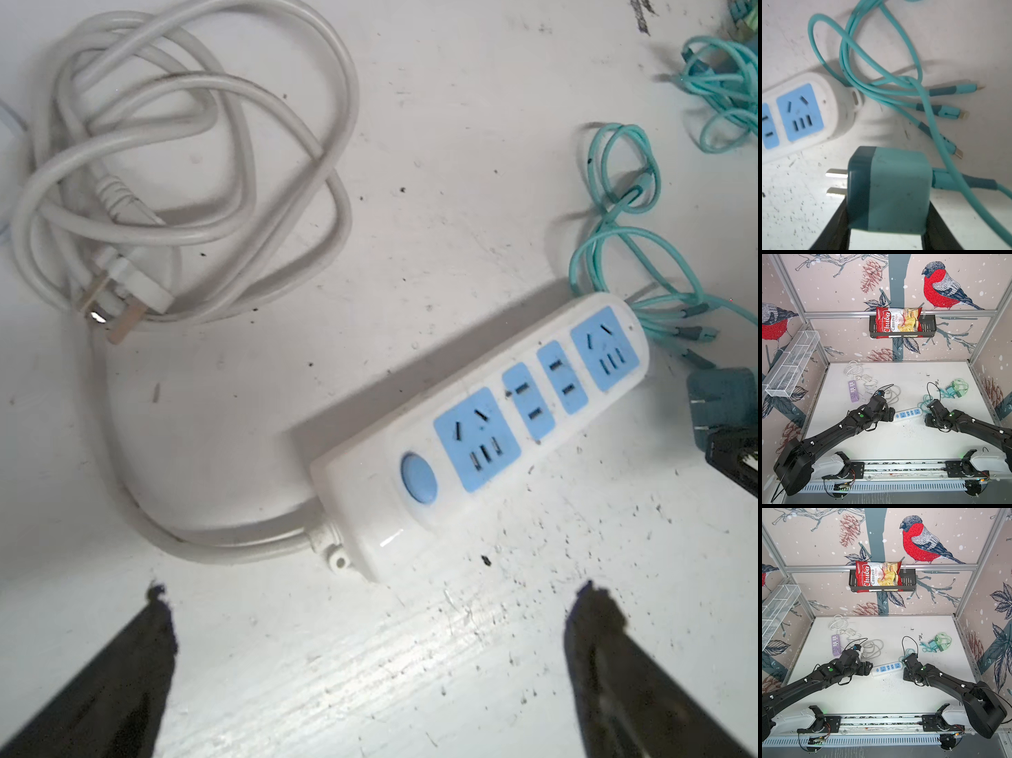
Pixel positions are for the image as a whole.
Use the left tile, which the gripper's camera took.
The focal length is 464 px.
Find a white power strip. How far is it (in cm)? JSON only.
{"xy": [481, 422], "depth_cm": 21.0}
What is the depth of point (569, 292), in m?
0.278
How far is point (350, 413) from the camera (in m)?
0.221
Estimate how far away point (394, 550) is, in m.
0.185
